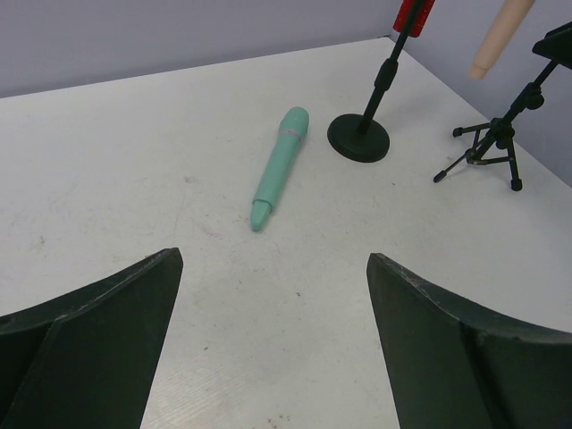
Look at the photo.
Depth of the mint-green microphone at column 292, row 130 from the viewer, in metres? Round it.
Its depth is about 0.54 m.
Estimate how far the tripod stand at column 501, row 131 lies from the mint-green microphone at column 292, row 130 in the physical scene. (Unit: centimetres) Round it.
Roughly 33 cm in a straight line.
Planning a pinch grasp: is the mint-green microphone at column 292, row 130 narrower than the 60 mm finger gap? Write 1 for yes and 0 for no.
1
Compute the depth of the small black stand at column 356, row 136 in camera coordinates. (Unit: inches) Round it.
23 in, roughly.
